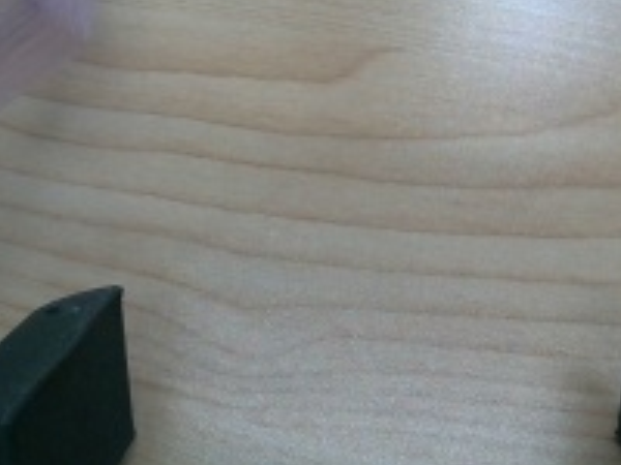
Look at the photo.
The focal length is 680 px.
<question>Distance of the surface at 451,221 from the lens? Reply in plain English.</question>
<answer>The surface at 451,221 is at a depth of 12.3 cm.</answer>
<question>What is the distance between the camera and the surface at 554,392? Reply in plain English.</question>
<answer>Measured from the camera, the surface at 554,392 is 10.5 cm away.</answer>
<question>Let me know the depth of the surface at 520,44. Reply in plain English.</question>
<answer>From where the picture was taken, the surface at 520,44 is about 14.7 cm away.</answer>
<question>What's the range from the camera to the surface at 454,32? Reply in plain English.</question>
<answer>The surface at 454,32 sits 15.0 cm from the camera.</answer>
